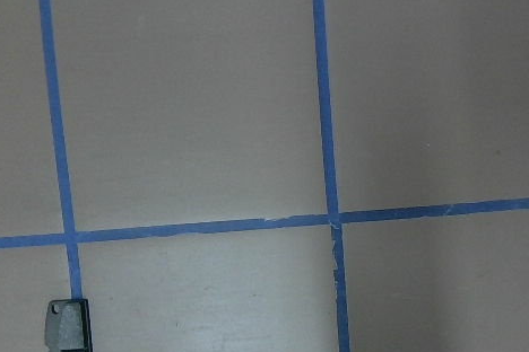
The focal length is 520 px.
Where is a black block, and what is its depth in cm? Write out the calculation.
Location: (68, 348)
Endpoints: (46, 350), (92, 346)
Apparent size = √((92 - 46)² + (350 - 346)²) = 46 px
True size ≈ 4.2 cm
Distance from the camera = focal length · true size / apparent size = 520 · 4.2 / 46 = 47.5 cm
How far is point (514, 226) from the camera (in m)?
0.476
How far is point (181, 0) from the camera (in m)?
0.460
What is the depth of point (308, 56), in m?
0.464
